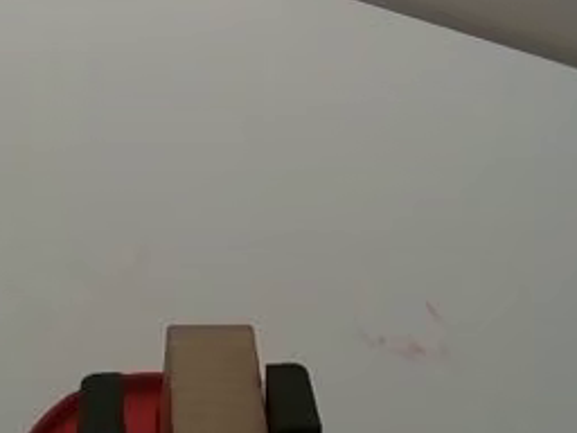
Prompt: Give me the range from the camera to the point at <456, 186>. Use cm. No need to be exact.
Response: 31

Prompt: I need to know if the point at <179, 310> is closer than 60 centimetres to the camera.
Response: Yes.

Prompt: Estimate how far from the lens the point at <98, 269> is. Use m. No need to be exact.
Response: 0.25

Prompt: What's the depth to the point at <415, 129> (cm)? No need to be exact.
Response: 33

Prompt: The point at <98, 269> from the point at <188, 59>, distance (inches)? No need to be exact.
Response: 4

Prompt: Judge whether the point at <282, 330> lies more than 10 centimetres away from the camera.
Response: Yes.

